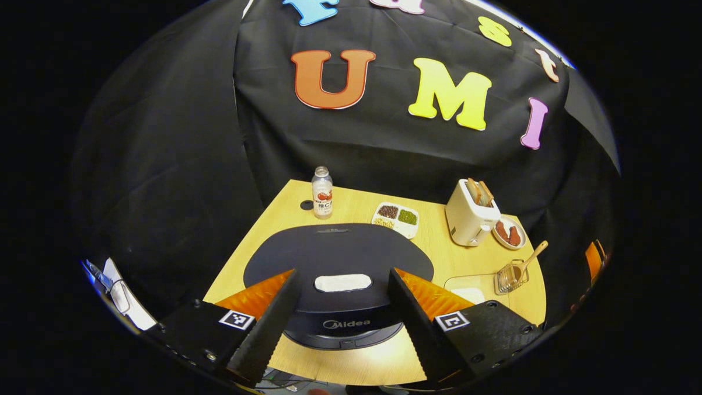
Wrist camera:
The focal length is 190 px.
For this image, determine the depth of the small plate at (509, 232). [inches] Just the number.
20.8
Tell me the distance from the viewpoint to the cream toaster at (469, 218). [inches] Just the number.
17.7
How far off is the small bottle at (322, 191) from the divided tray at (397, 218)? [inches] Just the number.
10.4
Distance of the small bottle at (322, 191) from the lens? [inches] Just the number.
20.0
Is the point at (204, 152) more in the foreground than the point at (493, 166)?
yes
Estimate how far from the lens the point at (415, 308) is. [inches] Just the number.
3.4
